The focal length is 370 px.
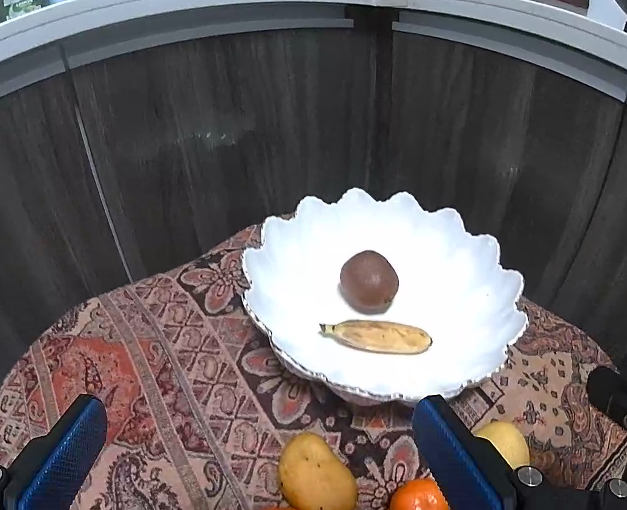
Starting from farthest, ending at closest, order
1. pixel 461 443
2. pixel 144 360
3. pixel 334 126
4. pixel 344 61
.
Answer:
pixel 334 126 → pixel 344 61 → pixel 144 360 → pixel 461 443

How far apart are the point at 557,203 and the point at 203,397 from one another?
0.461 m

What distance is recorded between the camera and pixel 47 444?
64 millimetres

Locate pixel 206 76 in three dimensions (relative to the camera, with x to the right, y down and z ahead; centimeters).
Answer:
(-12.1, -21.8, 39.9)

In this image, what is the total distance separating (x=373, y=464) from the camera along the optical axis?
261mm

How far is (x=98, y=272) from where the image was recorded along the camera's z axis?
1.414 feet

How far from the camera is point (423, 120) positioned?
52.1 cm

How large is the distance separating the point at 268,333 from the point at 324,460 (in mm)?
110

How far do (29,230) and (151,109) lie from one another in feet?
0.662

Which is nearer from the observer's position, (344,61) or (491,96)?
(491,96)

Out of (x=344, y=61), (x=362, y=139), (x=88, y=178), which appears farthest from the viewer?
(x=362, y=139)

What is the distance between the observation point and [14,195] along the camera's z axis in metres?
0.311

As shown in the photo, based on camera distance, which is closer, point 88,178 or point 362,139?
point 88,178

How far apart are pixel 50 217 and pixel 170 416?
272 millimetres

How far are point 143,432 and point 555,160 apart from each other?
52.9 centimetres

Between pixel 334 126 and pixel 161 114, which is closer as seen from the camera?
pixel 161 114

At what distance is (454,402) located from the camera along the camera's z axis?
308mm

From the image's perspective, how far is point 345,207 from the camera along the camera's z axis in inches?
17.88

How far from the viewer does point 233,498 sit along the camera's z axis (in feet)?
0.763

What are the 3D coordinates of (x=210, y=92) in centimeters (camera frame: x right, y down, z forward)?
(-11.9, -20.1, 41.5)

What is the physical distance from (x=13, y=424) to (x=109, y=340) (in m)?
0.142

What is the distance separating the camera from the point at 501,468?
6.9 cm

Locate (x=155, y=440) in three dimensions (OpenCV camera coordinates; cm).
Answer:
(-12.9, 15.5, 26.4)
